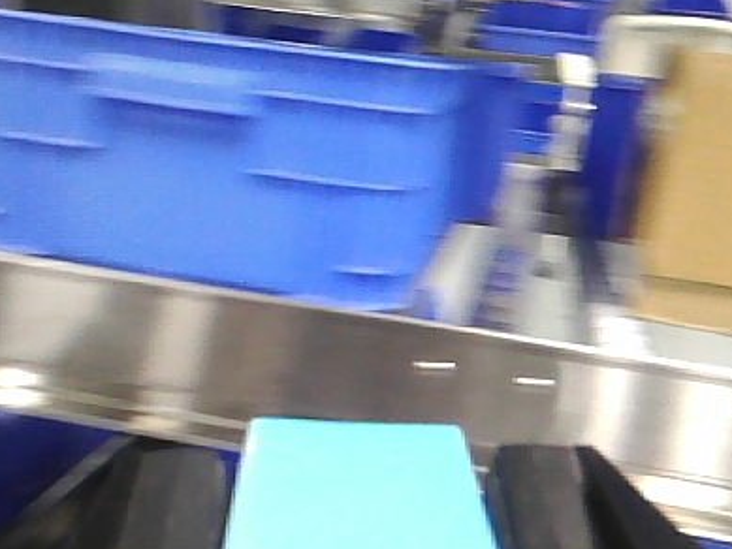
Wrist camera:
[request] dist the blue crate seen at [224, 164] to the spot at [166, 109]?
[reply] Around 5.3 cm.
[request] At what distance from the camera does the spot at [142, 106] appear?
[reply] Around 54.1 cm.
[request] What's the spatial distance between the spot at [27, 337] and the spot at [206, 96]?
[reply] Around 20.4 cm.
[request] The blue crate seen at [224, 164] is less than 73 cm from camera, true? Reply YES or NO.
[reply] YES.
